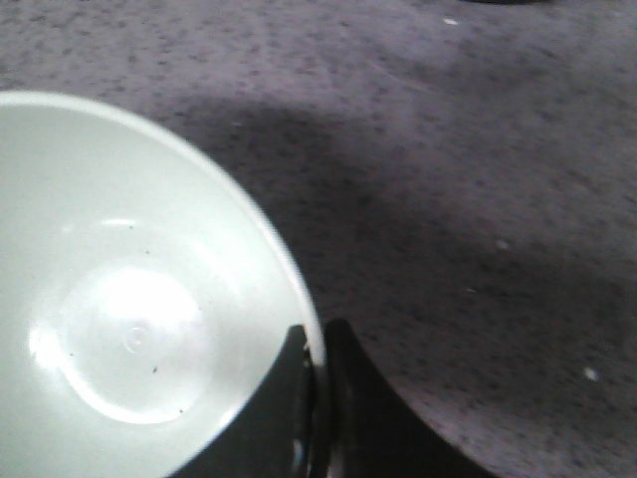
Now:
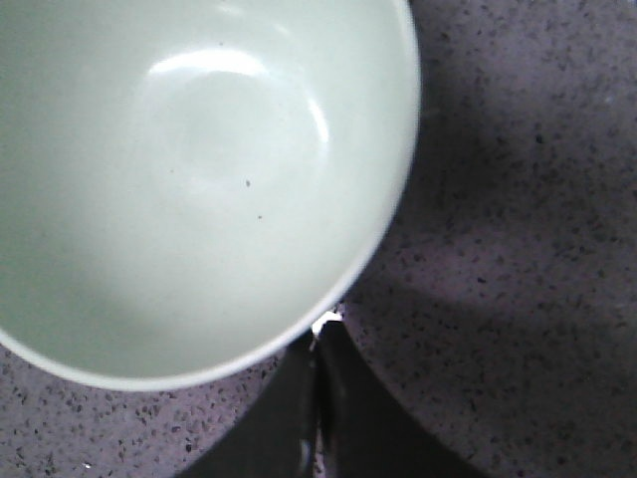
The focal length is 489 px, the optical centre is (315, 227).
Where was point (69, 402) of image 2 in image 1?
out of view
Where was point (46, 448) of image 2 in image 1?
out of view
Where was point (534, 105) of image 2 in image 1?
hidden
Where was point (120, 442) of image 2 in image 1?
out of view
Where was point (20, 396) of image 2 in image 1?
out of view
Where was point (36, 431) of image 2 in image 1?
out of view
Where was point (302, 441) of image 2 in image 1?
on the gripper
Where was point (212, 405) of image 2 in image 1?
out of view
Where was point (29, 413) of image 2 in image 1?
out of view
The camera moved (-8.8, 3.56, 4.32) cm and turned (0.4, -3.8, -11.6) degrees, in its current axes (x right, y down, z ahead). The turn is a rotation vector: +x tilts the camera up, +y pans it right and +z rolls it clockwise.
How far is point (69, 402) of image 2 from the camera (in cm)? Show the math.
Match in image 1: out of view, so can't triangulate
Estimated depth ≈ 17.8 cm
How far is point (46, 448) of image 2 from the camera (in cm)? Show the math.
Match in image 1: out of view, so can't triangulate
Estimated depth ≈ 17.8 cm
